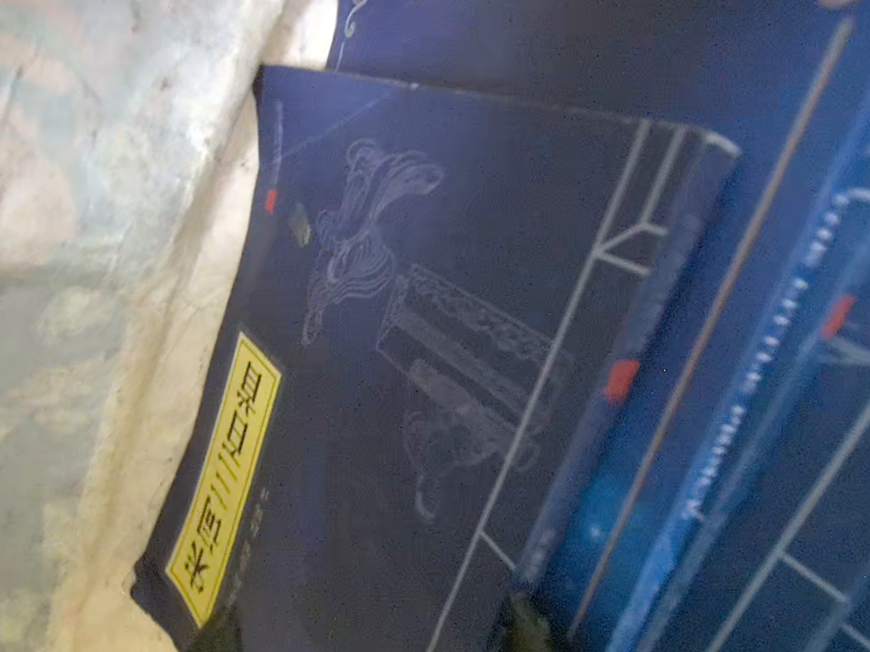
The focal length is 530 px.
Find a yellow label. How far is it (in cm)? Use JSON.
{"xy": [205, 544], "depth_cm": 17.6}
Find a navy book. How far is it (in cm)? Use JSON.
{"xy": [473, 239], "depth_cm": 10.7}
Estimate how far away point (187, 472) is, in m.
0.19
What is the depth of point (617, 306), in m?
0.08
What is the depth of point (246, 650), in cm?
14.9
